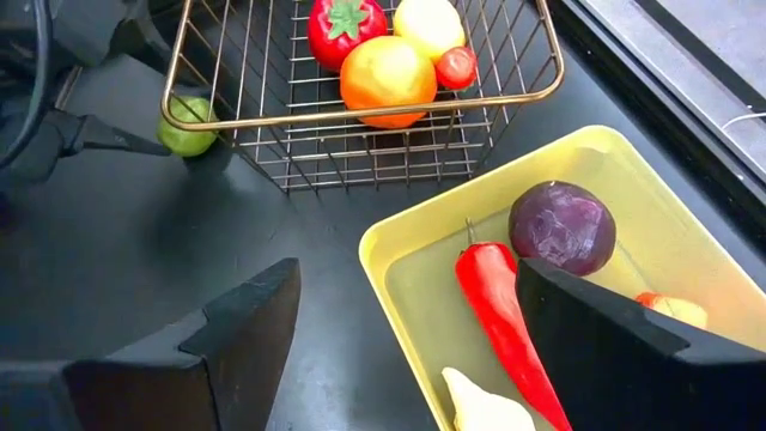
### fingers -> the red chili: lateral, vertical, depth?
right: 6.2cm; down: 9.1cm; forward: 11.3cm

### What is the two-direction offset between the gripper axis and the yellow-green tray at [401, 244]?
right: 0.3cm; down: 6.2cm

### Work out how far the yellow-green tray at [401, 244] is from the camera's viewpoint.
~27.4cm

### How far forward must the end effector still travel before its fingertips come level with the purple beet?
~12.6cm

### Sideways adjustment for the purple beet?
right: 9.9cm

